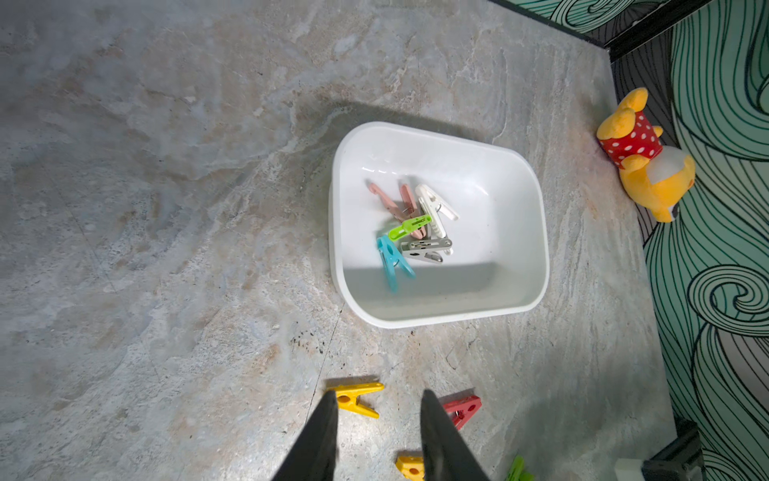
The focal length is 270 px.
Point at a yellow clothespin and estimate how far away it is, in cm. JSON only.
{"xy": [348, 393], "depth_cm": 25.0}
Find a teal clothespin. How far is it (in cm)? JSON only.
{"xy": [393, 259], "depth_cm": 28.5}
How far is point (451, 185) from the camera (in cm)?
34.0
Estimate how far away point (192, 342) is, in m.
0.216
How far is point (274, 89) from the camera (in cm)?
26.7
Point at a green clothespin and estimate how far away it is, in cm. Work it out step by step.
Position in the image: (417, 223)
Edges: (388, 237), (429, 215)
Span in pixels = √((429 - 388)² + (237 - 215)²) = 47 px
Actual span ≈ 5.0 cm
Depth = focal length × actual span / span in pixels = 270 × 5.0 / 47 = 28.7 cm
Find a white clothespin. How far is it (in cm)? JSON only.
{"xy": [433, 204], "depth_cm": 29.8}
